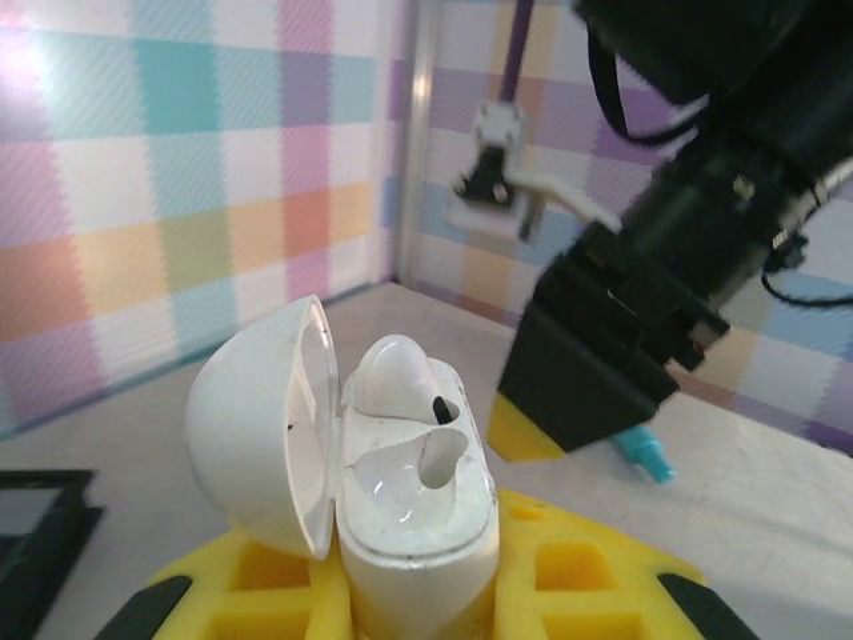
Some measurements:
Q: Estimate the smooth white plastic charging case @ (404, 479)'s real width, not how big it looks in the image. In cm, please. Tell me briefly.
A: 4.3 centimetres wide.
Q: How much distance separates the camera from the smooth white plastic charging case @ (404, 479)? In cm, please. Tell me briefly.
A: Maybe 6.7 centimetres.
